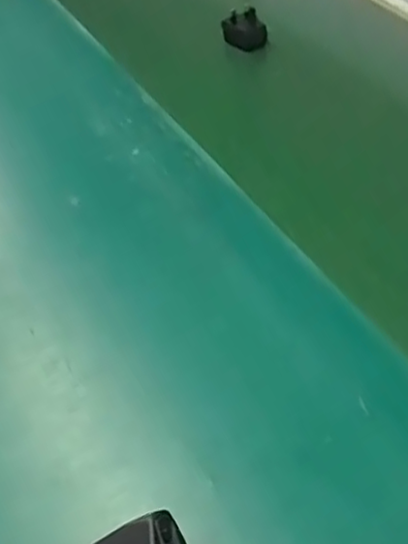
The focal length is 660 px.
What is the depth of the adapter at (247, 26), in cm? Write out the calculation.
Opposite edges: (221, 29), (267, 29)
Actual size: about 5.7 cm
Apparent size = 267 - 221 = 46 px
Distance = focal length * actual size / apparent size = 660 * 5.7 / 46 = 81.8 cm
